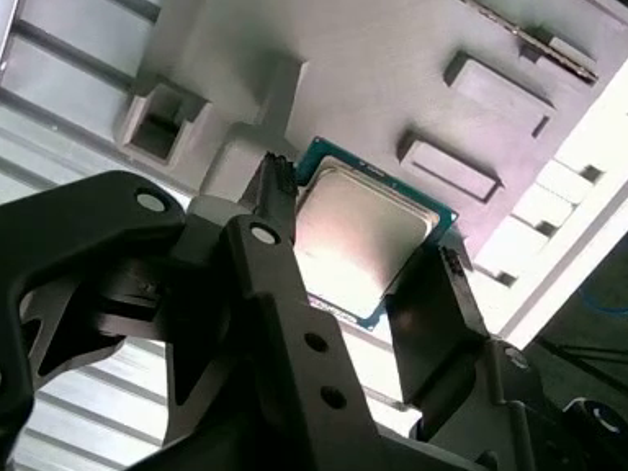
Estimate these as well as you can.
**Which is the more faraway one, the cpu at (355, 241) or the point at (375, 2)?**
the point at (375, 2)

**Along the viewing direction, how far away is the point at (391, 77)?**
34.1 centimetres

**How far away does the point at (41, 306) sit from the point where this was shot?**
8.7 centimetres

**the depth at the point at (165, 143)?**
33.6 centimetres

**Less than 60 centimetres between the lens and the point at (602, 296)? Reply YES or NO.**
NO

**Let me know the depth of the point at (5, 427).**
6.2 centimetres

